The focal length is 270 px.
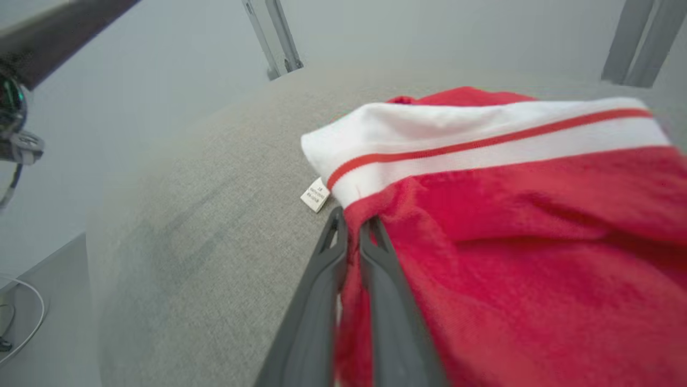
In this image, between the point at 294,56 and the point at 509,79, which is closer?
the point at 509,79

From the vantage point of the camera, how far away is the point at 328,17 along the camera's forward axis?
33.07 inches

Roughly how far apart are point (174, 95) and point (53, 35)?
830mm

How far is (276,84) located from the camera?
0.477 metres

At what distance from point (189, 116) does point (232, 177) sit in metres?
0.808

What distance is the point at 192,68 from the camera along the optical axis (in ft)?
2.868

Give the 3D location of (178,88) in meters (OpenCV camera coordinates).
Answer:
(-0.548, -0.344, 0.863)

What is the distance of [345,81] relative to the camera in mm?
388

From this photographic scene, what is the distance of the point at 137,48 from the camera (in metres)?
0.750

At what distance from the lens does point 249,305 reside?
0.167m

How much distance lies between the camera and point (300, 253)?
7.10 inches

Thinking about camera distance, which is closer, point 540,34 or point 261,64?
point 540,34

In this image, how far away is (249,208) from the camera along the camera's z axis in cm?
23.0

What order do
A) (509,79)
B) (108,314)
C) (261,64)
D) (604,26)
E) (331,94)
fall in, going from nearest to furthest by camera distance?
(108,314), (509,79), (331,94), (604,26), (261,64)

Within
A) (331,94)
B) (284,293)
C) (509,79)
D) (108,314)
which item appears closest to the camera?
(284,293)

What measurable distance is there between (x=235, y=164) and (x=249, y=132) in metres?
0.067

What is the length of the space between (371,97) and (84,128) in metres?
0.870

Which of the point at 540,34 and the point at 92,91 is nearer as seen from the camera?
the point at 540,34

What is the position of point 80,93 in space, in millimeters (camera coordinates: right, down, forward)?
(-719, -270, 690)

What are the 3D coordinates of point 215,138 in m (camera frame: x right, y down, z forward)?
(-0.177, -0.074, 0.363)

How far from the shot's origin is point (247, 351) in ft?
0.485

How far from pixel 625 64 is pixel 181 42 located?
1.099 meters

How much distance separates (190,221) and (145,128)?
80.3 centimetres
